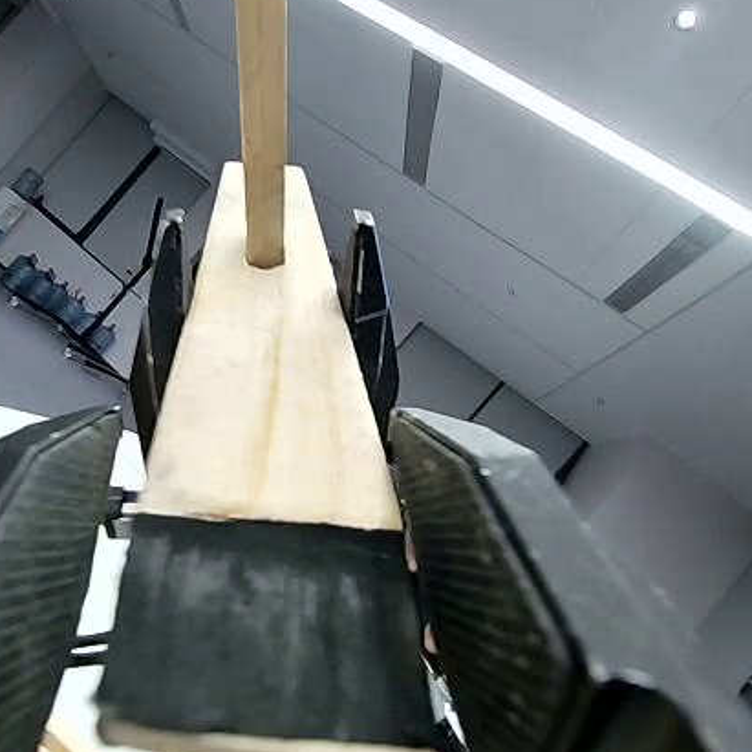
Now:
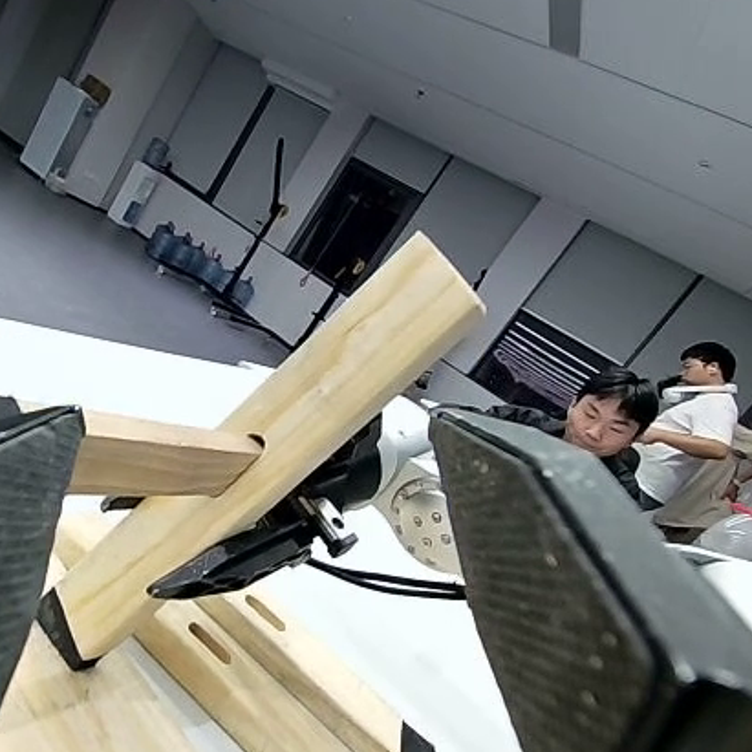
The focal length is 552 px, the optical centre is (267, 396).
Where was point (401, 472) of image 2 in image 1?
hidden
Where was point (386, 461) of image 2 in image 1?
hidden
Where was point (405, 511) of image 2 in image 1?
hidden
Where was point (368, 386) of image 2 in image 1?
moved
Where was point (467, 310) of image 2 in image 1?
moved
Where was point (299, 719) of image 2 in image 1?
out of view
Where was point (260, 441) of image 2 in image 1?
moved
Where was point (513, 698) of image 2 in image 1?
on the gripper
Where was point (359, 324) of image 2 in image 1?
moved
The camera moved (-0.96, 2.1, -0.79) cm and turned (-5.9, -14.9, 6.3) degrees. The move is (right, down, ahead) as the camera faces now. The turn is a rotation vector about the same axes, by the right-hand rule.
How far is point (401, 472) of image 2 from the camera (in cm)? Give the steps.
Match in image 1: hidden, so can't triangulate
Estimated depth ≈ 35.2 cm
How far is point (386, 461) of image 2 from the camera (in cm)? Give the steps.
Match in image 1: hidden, so can't triangulate
Estimated depth ≈ 33.9 cm
